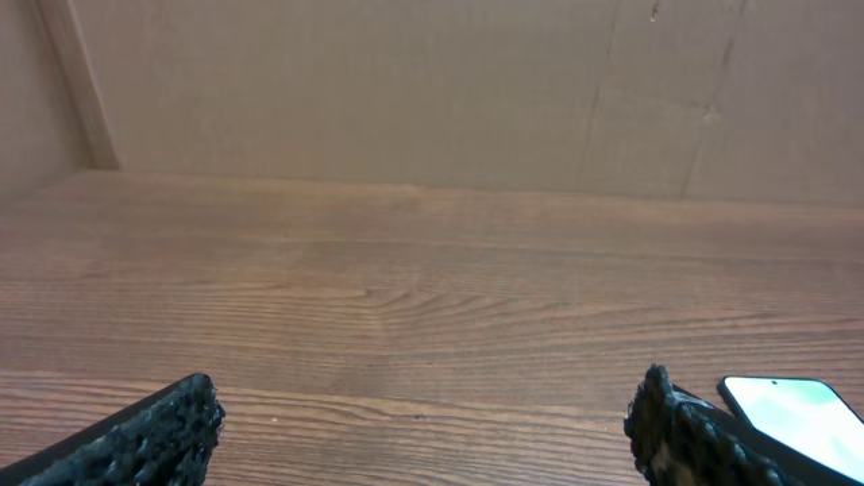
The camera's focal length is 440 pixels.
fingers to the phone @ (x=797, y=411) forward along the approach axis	14.2 centimeters
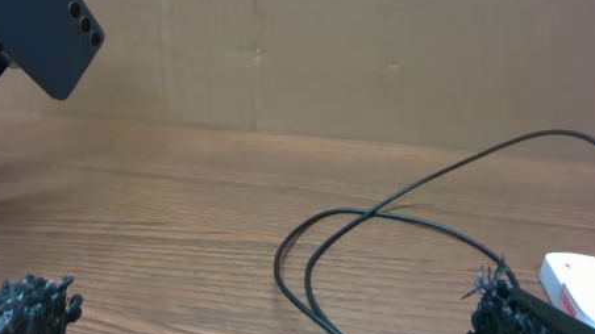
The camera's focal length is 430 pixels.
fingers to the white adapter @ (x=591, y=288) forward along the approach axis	15.1 centimeters
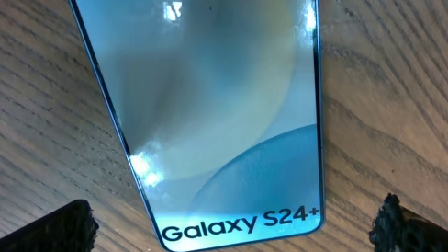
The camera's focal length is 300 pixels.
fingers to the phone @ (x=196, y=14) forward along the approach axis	2.7 centimeters
